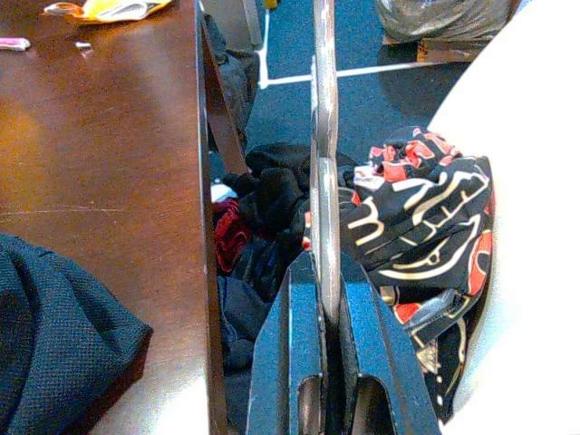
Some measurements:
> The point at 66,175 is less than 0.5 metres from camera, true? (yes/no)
yes
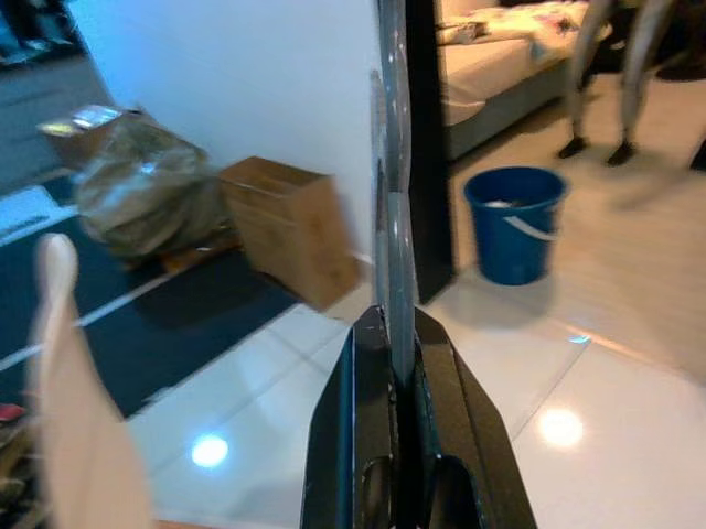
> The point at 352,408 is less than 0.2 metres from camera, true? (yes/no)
yes
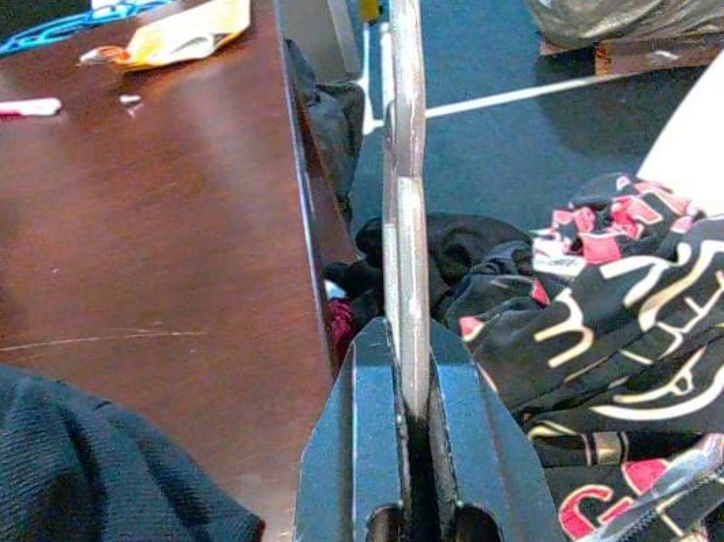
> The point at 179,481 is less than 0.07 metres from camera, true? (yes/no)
no
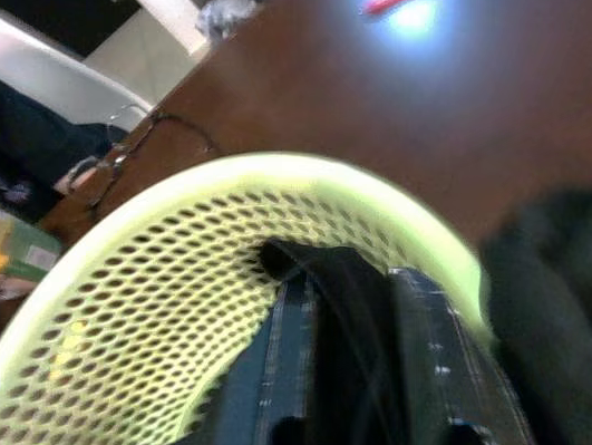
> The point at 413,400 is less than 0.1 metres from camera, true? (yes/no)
yes
